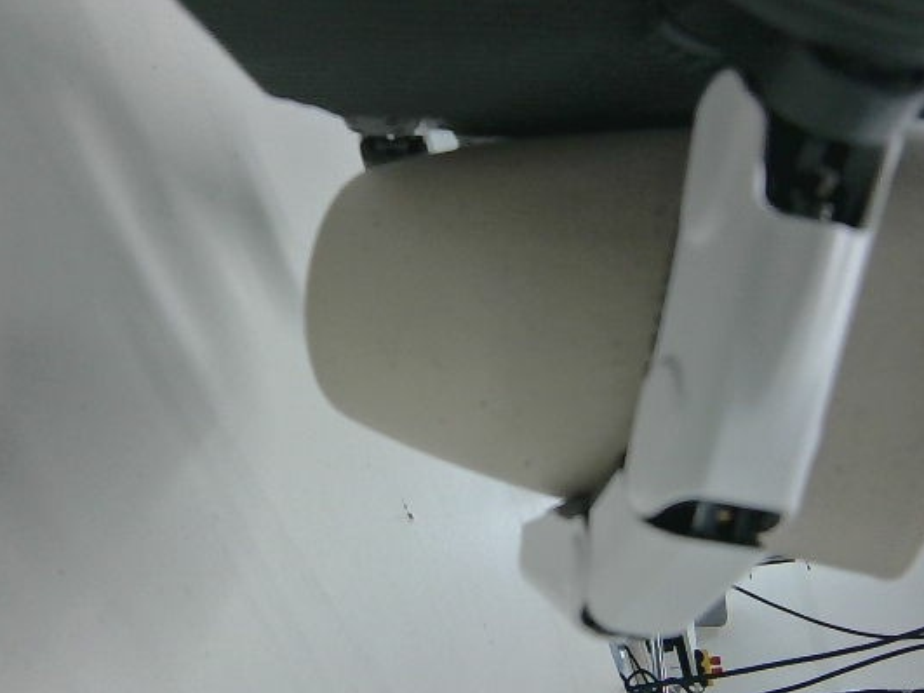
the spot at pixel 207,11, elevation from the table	4 inches
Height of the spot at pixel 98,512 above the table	0 inches
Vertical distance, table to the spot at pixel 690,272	6 inches
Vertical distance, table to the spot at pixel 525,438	5 inches
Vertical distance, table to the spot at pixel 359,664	0 inches
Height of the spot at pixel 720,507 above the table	6 inches
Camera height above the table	6 inches
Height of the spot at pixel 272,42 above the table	4 inches
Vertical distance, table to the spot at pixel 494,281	5 inches
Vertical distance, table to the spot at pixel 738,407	6 inches
